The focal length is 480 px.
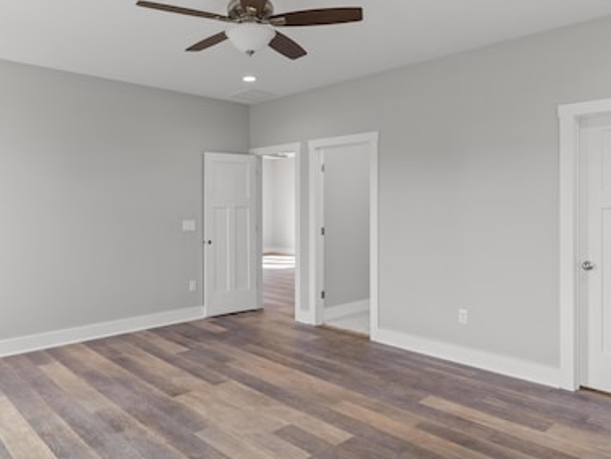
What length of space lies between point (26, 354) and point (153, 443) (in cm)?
234

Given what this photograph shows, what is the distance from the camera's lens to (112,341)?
4.95 m

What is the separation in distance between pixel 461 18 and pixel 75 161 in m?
3.83

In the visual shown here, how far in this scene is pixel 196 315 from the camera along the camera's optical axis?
19.5ft

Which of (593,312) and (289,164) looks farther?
(289,164)

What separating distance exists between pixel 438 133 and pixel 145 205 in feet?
10.7

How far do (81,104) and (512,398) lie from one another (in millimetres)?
4740

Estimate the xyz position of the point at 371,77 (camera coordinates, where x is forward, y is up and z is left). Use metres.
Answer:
(5.10, 1.61, -0.68)

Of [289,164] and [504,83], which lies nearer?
[504,83]

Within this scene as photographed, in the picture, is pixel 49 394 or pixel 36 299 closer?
pixel 49 394

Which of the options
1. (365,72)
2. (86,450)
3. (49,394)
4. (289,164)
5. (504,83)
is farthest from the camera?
(289,164)

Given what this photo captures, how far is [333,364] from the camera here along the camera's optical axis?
4428mm

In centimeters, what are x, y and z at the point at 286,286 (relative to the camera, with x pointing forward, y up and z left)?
(856, -99, 37)

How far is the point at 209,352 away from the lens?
15.3 feet

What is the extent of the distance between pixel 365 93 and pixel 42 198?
11.5 feet

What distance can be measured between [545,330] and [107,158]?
445 centimetres

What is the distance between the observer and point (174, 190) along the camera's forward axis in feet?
18.6

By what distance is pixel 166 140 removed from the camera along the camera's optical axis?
5574 mm

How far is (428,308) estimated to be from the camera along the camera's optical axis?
4.74 m

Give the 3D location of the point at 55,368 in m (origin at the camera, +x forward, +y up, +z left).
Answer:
(4.08, -1.21, 2.18)

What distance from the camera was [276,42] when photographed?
2988mm

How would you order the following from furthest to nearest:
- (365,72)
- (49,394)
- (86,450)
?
(365,72) > (49,394) > (86,450)

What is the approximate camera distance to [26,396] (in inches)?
137
